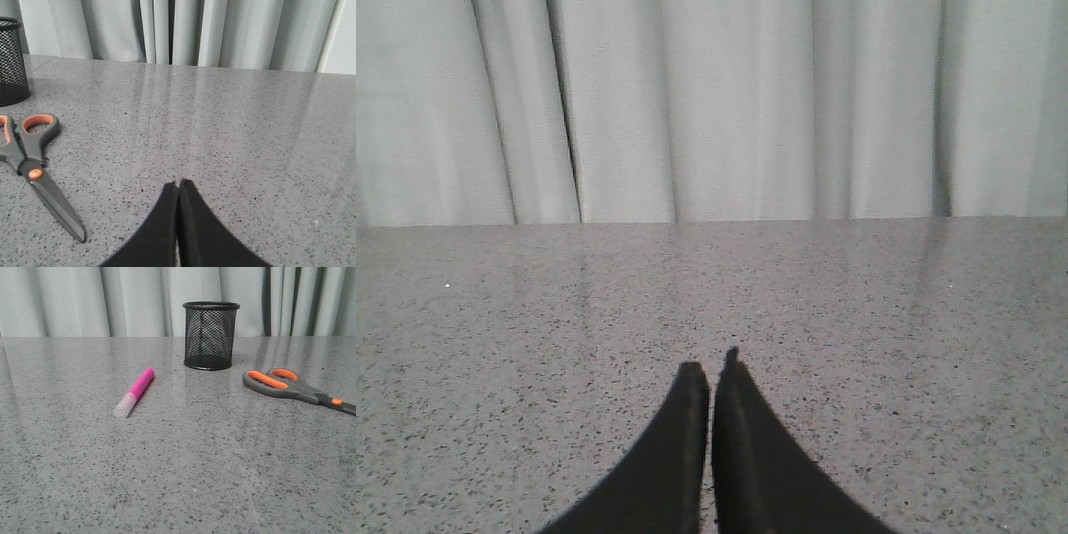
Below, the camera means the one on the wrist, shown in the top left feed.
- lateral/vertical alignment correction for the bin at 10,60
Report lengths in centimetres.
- 20.7 centimetres to the left and 2.9 centimetres up
